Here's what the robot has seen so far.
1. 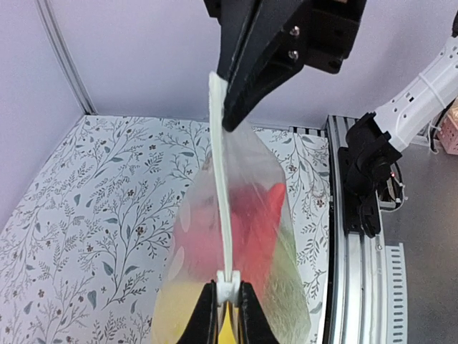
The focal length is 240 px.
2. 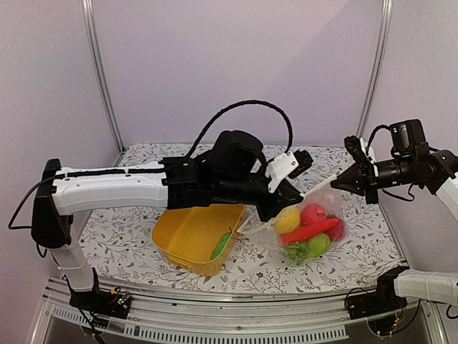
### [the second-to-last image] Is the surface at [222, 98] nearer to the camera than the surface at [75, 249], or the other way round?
The surface at [222, 98].

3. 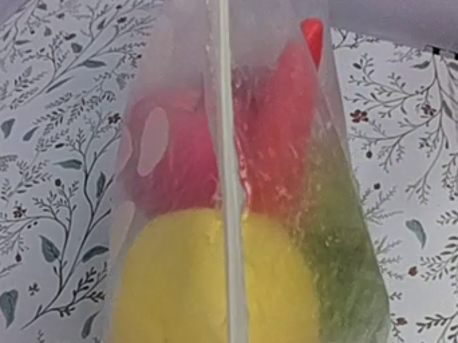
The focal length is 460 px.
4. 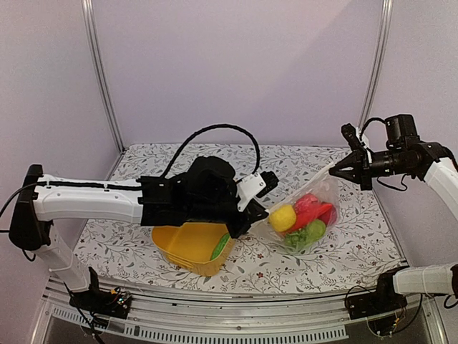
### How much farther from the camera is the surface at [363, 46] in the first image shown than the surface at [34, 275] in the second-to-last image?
5.6 cm.

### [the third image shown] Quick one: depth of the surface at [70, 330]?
32.3 cm.

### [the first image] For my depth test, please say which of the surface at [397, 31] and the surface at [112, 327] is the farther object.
The surface at [397, 31].

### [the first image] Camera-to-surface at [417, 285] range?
28.8 cm.

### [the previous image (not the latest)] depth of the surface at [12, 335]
32.2 cm.

